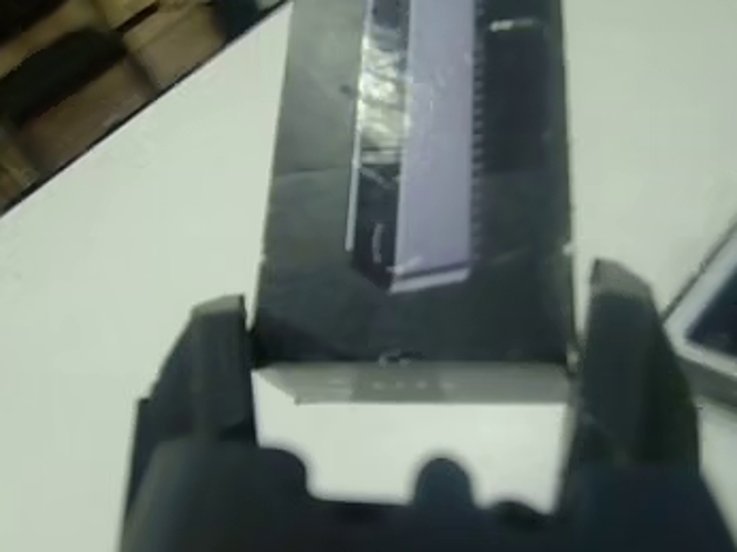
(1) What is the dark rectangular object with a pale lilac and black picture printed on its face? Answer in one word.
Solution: Box
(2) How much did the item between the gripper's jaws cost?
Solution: The photo doesn't show a price, so I can't tell what it cost.
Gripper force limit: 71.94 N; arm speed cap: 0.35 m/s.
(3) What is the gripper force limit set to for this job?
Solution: 71.94 N
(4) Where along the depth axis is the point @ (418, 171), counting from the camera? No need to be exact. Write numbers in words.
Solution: Eleven centimetres
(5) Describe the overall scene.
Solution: A dark gripper has its two jaws on either side of a dark box with a picture of a device printed on it, above a white surface. Part of a device or frame with a light border shows at the right edge, and brown and black shapes are visible beyond the surface at the top left. The image is somewhat blurry.
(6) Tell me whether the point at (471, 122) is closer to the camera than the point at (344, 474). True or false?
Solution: True
